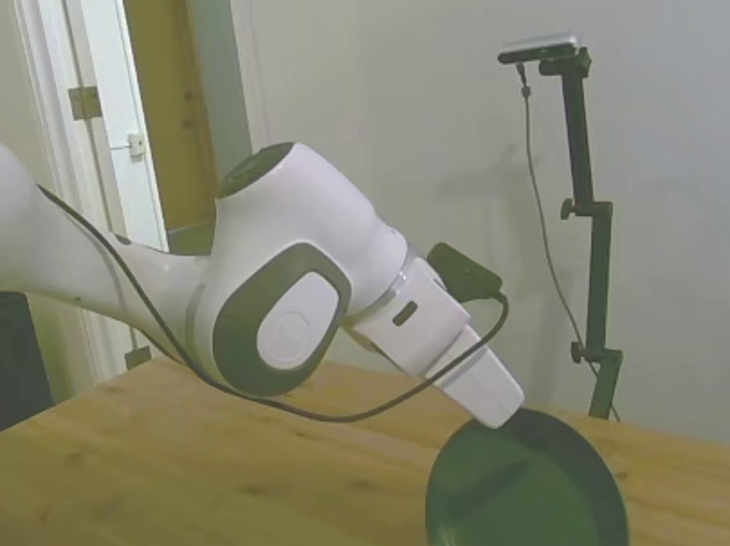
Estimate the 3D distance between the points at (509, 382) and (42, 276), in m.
0.341
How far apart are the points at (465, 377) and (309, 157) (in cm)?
19.2
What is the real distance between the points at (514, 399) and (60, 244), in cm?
34.6
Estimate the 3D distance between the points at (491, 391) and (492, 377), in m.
0.011
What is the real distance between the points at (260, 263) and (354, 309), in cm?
9.0
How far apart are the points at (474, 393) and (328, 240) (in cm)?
15.2
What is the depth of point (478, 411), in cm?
51.2
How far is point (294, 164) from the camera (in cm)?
49.1
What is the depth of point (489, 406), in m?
0.513
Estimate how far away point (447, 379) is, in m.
0.505
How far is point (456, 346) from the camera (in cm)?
50.8
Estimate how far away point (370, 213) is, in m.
0.522
